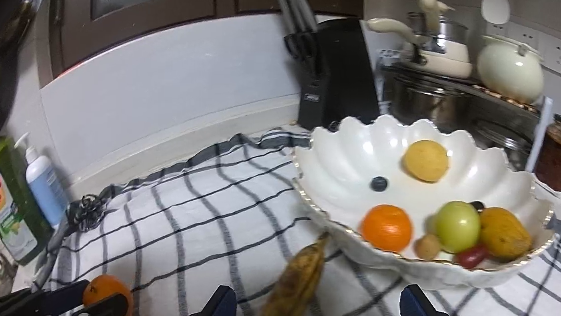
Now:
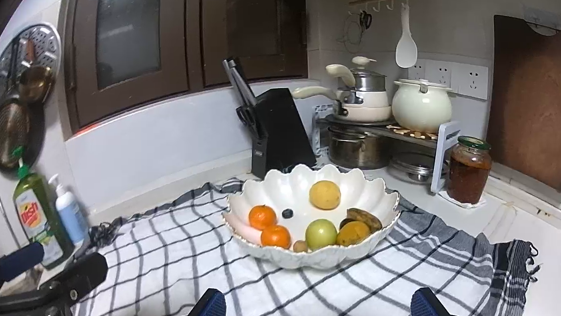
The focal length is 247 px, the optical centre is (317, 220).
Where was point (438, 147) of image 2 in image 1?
[542, 122]
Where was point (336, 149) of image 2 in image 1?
[407, 103]
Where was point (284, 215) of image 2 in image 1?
[375, 186]
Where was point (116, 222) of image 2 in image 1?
[105, 193]
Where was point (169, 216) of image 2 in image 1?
[183, 181]
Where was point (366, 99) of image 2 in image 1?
[448, 49]
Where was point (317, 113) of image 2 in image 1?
[382, 59]
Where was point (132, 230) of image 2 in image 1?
[127, 204]
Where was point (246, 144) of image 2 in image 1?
[291, 87]
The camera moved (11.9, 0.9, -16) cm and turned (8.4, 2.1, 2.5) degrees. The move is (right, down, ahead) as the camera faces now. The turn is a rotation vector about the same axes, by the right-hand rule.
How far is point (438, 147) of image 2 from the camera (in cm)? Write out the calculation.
Match in image 1: (542, 122)
Lens distortion: too large to triangulate
Depth by eye ≈ 46.9 cm
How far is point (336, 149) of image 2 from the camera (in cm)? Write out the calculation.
Match in image 1: (407, 103)
Lens distortion: too large to triangulate
Depth by eye ≈ 68.7 cm
